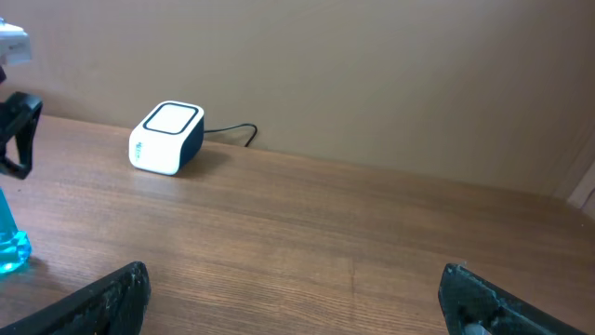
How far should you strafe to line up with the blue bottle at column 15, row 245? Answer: left by 26.7 cm
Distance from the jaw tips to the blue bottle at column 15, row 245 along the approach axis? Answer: approx. 15.4 cm
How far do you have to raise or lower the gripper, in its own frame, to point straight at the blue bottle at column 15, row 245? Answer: down by 11.5 cm
